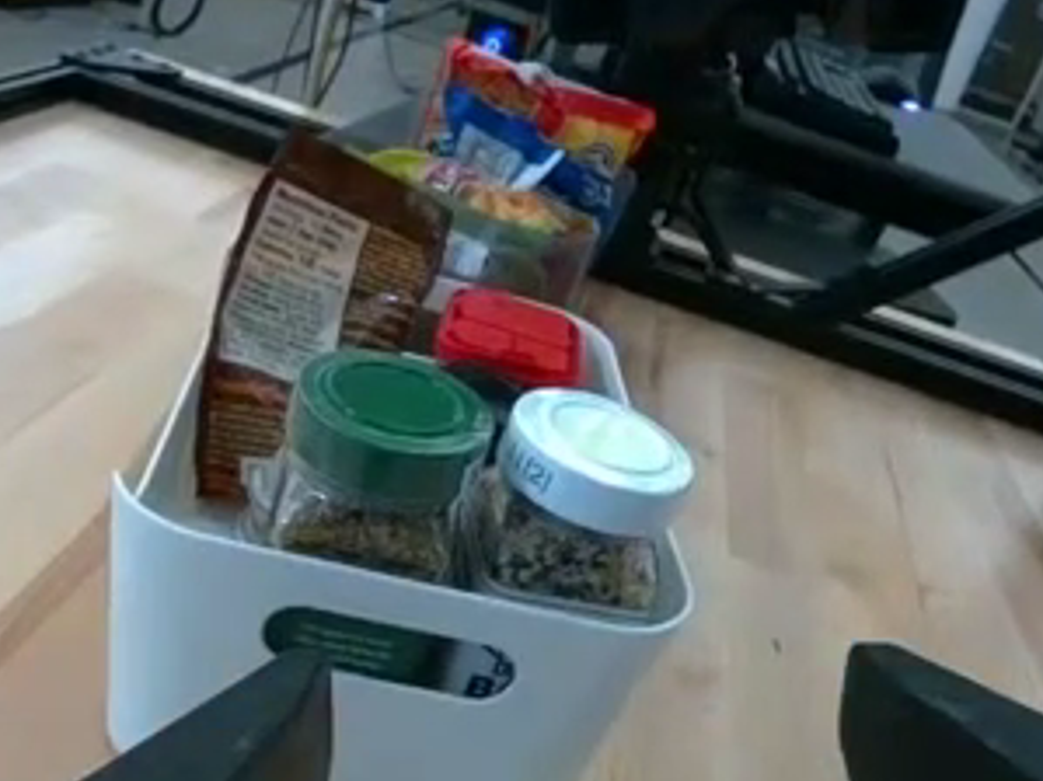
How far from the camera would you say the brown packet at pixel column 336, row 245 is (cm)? around 38 centimetres
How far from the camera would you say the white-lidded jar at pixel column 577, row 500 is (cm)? around 25 centimetres
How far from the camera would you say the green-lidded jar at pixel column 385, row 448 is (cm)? around 23 centimetres
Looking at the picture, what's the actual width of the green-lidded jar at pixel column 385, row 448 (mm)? around 38 millimetres
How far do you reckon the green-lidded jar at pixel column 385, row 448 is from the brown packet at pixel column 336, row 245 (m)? around 0.17 metres
